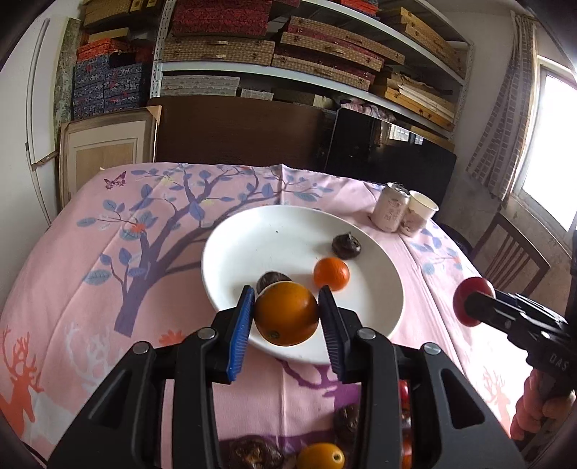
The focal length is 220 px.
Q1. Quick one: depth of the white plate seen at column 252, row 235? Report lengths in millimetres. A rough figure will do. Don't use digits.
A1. Three hundred twenty-one millimetres

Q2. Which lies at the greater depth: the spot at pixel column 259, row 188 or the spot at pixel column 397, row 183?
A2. The spot at pixel column 397, row 183

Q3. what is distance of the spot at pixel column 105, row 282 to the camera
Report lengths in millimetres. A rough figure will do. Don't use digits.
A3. Two hundred four millimetres

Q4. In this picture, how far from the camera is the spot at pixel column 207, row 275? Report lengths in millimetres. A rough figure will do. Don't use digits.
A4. Two hundred sixteen millimetres

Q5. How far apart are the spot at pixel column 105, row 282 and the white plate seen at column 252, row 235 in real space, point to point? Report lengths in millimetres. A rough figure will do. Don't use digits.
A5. Two hundred nineteen millimetres

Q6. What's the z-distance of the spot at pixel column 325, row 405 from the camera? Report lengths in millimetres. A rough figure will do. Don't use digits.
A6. One hundred sixty-two millimetres

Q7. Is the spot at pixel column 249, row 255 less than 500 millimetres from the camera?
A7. Yes

